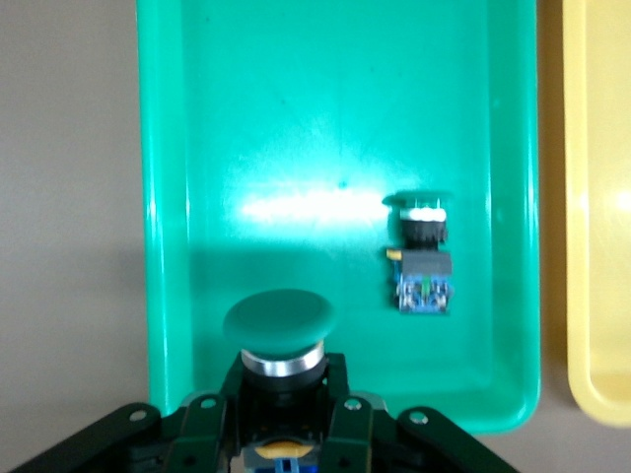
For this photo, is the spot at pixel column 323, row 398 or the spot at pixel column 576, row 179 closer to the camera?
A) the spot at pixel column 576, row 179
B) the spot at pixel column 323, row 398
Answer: B) the spot at pixel column 323, row 398
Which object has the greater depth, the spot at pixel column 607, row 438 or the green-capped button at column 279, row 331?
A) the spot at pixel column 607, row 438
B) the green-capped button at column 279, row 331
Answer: A) the spot at pixel column 607, row 438
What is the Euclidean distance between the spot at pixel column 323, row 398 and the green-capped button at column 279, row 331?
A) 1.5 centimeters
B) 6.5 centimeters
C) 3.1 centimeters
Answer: C) 3.1 centimeters
